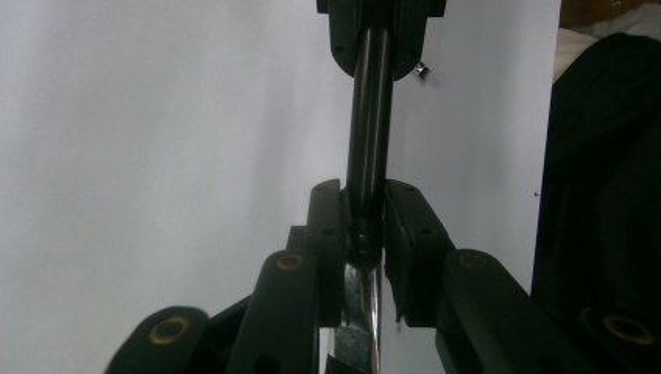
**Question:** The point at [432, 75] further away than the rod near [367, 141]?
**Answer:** yes

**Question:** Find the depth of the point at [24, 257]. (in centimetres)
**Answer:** The point at [24, 257] sits 15.1cm from the camera.

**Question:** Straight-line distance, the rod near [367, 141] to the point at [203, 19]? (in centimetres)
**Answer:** The straight-line distance between the rod near [367, 141] and the point at [203, 19] is 13.4cm.

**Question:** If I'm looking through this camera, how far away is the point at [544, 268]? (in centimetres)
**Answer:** The point at [544, 268] is at a depth of 21.6cm.

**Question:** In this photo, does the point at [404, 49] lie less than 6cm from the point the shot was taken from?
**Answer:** no

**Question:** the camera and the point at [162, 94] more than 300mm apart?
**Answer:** no

